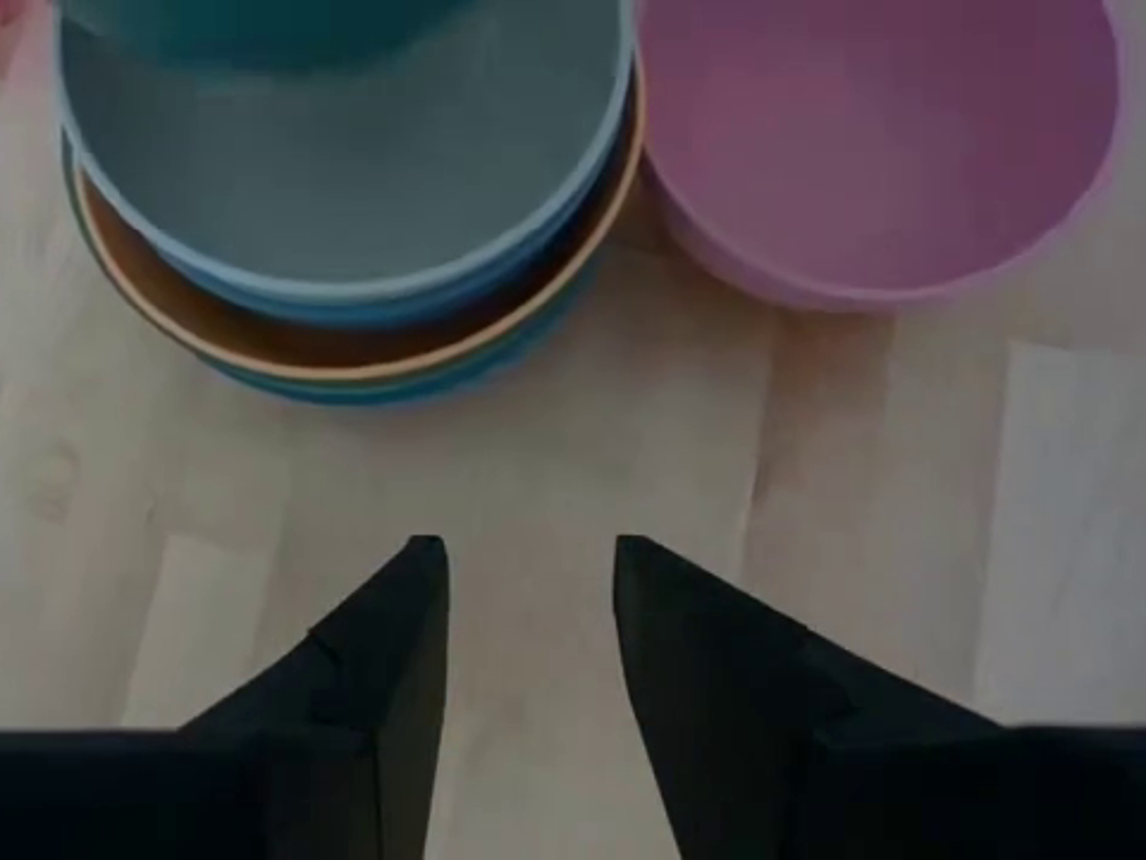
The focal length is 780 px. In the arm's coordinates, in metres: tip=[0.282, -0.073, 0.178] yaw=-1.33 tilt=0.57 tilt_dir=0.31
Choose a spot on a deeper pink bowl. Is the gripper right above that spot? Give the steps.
Deeper pink bowl: at (884, 130)
Where the gripper would land: (522, 598)
Error right in the picture ~ 0.137 m
Error up in the picture ~ 0.171 m
Picture right, in the arm's axes = (cos(yaw), sin(yaw)) = (cos(-1.33), sin(-1.33)) = (0.238, -0.971)
Picture up, in the arm's axes = (-sin(yaw), cos(yaw)) = (0.971, 0.238)
Move = error right * picture right + error up * picture up = 0.137 * (0.238, -0.971) + 0.171 * (0.971, 0.238) = (0.199, -0.092) m
New position = tip + move = (0.282, -0.073) + (0.199, -0.092) = (0.481, -0.165) m
Length of the move = sqrt(0.199**2 + (-0.092)**2) = 0.219 m
Lined up (within 0.02 m)? 0.219 >= 0.02, so no
